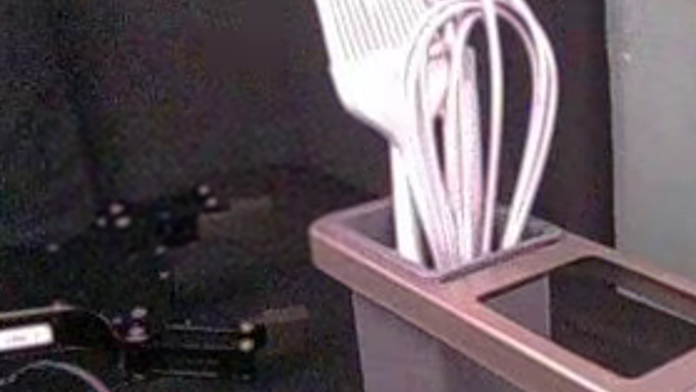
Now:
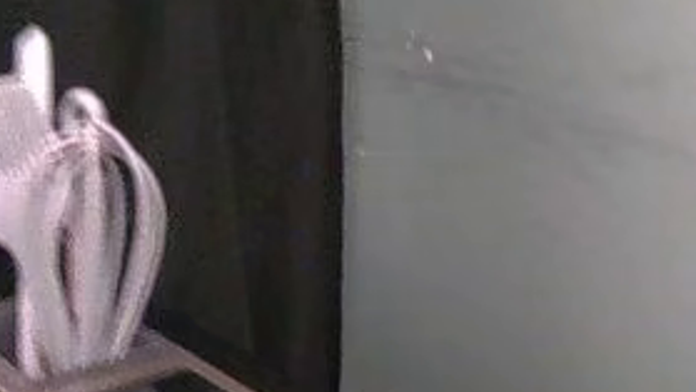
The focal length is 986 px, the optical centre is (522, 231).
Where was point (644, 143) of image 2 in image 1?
out of view
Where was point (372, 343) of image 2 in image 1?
[649, 257]
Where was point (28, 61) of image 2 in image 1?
out of view
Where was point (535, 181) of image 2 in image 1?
out of view
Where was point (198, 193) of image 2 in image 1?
hidden
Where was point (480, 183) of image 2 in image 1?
out of view
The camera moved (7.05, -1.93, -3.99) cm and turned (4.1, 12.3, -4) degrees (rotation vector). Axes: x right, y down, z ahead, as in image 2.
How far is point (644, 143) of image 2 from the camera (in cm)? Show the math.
In image 1: out of view, so can't triangulate
Depth by eye ≈ 83.2 cm
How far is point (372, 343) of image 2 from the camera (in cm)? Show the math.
In image 1: (649, 257)
Lens distortion: small
Without the rotation = (649, 257) rotated by (-4.1, -12.3, 4) degrees = (432, 329)
Shift in x = 432 − 372 = 60 px
Pixels from centre = 432 − 522 = -90 px
Depth = (focal length × move right − pixels from centre × move ahead) / shift = (986 × 7.05 − (-90) × (-3.99)) / 60 = (6951.3 − 359.1) / 60 = 6592.2 / 60 = 109.9 cm
